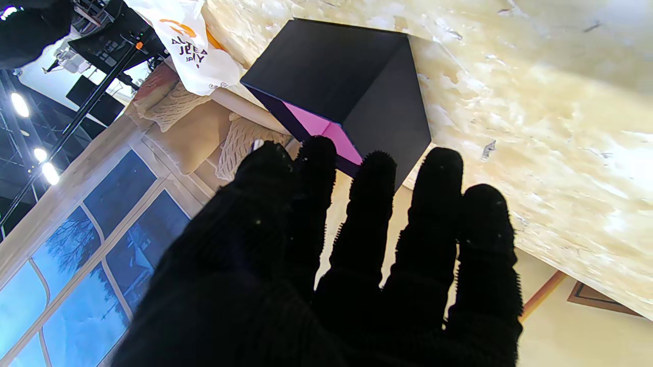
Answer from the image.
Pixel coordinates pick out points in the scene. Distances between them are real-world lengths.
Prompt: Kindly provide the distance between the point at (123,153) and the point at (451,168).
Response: The actual distance between the point at (123,153) and the point at (451,168) is close to 42.4 inches.

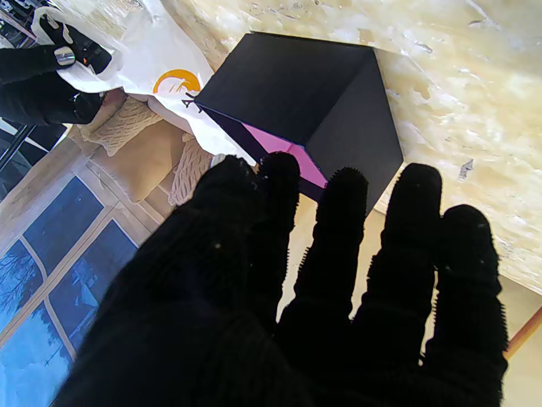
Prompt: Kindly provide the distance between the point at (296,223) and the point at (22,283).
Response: The actual distance between the point at (296,223) and the point at (22,283) is close to 30.5 inches.

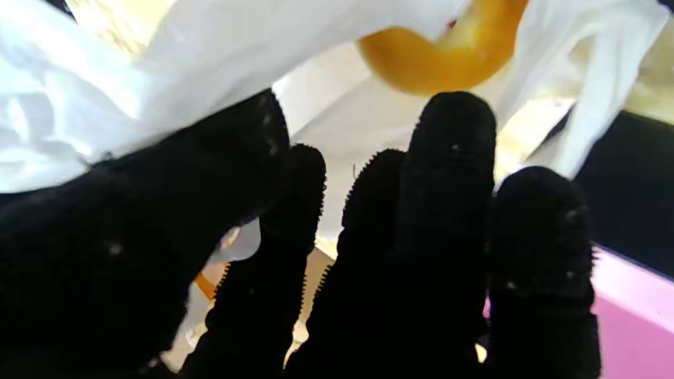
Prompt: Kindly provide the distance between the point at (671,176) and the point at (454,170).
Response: The actual distance between the point at (671,176) and the point at (454,170) is close to 5.0 inches.

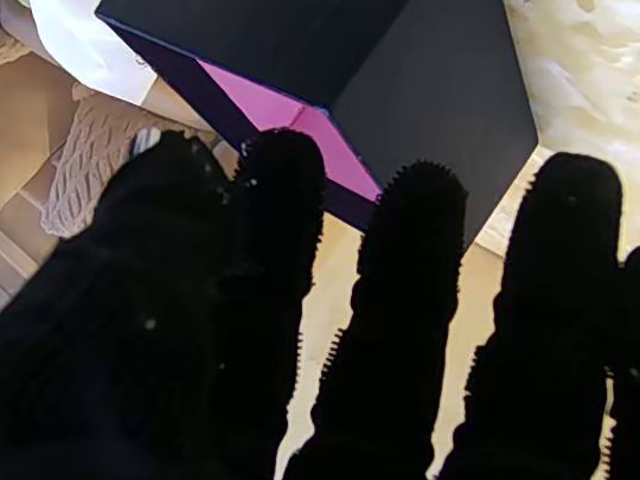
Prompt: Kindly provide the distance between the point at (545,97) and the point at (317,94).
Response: The actual distance between the point at (545,97) and the point at (317,94) is close to 4.7 inches.

